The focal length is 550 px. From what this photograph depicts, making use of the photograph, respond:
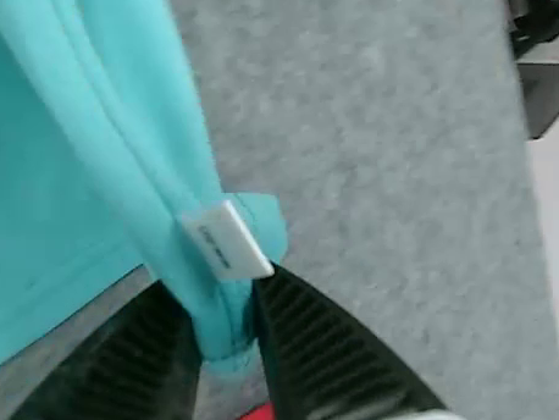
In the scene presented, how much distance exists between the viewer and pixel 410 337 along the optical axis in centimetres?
34.2

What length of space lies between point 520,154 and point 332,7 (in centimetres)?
19.1

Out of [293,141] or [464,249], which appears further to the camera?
[464,249]

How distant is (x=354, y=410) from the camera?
0.087 metres

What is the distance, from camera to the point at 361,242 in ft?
0.979

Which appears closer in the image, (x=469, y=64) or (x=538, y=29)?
(x=469, y=64)

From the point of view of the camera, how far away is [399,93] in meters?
0.293

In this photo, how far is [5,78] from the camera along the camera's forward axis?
0.164m

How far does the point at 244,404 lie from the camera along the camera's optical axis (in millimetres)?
270

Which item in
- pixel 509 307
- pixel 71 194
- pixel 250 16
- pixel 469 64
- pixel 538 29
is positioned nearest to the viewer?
pixel 71 194

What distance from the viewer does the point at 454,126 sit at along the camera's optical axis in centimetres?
32.6

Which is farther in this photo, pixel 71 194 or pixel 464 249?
pixel 464 249

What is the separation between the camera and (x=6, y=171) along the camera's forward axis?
0.172 meters

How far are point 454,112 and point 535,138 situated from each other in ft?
2.661

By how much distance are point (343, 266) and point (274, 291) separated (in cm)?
17.7

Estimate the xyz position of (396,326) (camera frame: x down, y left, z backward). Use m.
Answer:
(0.069, -0.069, -0.330)

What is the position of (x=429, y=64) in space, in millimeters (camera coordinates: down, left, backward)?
(-80, -81, -302)

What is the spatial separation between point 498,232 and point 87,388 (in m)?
0.337

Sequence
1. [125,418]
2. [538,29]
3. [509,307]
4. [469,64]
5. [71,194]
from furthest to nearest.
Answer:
[538,29] > [509,307] > [469,64] > [71,194] > [125,418]

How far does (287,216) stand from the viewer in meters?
0.263

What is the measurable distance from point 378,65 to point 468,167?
102 millimetres

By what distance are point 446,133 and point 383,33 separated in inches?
3.04

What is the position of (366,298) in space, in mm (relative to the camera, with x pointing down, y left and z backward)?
(49, -48, -310)
